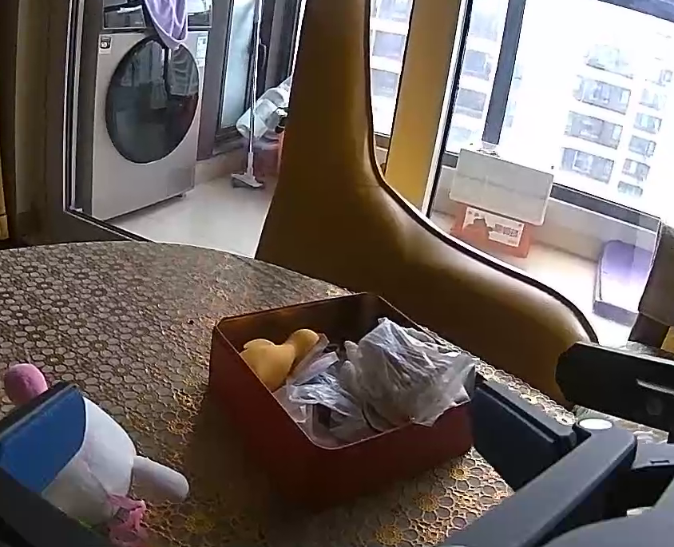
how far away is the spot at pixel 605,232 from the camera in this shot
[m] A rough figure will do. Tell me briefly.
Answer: The spot at pixel 605,232 sits 2.41 meters from the camera.
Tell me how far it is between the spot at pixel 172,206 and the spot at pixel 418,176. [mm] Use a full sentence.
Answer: The spot at pixel 418,176 lies at a distance from the spot at pixel 172,206 of about 1369 millimeters.
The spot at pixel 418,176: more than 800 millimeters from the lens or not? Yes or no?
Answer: yes
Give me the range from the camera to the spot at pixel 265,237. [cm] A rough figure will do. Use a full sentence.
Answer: Looking through the camera, the spot at pixel 265,237 is about 107 centimeters away.
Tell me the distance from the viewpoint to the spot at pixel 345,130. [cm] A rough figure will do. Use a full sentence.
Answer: In camera coordinates, the spot at pixel 345,130 has a depth of 96 centimeters.
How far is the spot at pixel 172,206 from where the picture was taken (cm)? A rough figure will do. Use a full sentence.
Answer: The distance from the camera to the spot at pixel 172,206 is 228 centimeters.
